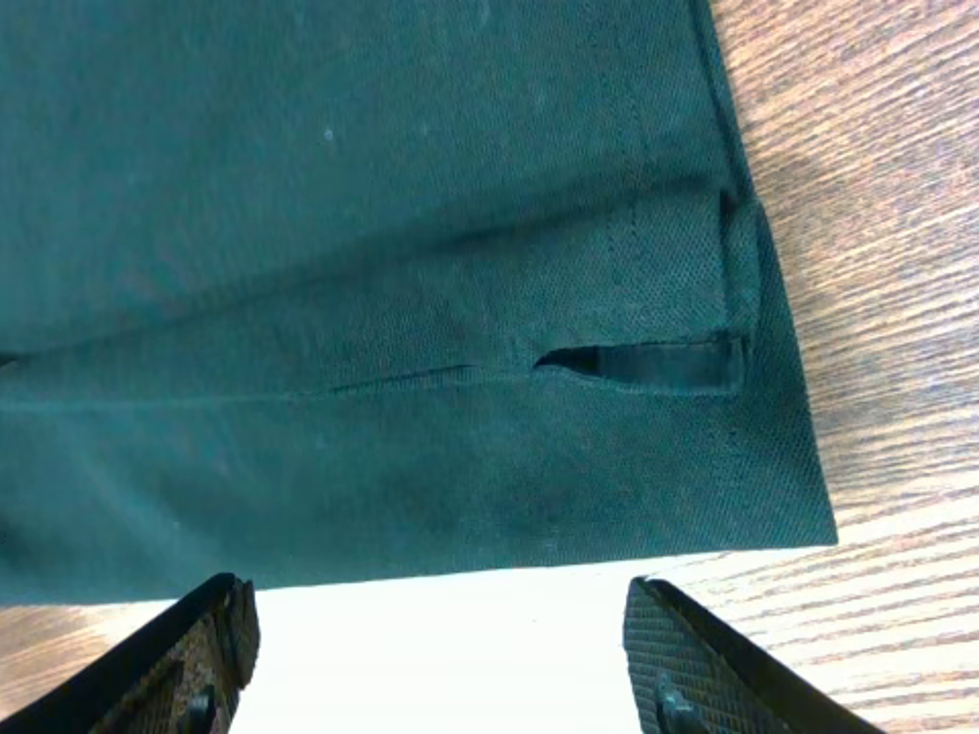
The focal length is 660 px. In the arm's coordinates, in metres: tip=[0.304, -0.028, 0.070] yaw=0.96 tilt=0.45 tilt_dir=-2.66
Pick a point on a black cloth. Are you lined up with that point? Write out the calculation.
Black cloth: pixel (290, 298)
Where the gripper would land: (568, 436)
Gap right in the picture ≈ -0.084 m
Gap up in the picture ≈ 0.031 m
Picture right, in the arm's axes = (cos(yaw), sin(yaw)) = (cos(0.96), sin(0.96)) = (0.574, 0.819)
Picture up, in the arm's axes = (-sin(yaw), cos(yaw)) = (-0.819, 0.574)
Move = gap right · picture right + gap up · picture up = -0.084 · (0.574, 0.819) + 0.031 · (-0.819, 0.574) = (-0.074, -0.051) m
Target = tip + move = (0.304, -0.028) + (-0.074, -0.051) = (0.230, -0.079) m
Distance to move = √((-0.074)² + (-0.051)²) = 0.090 m
Lined up (within 0.02 m)? 0.090 ≥ 0.02, so no
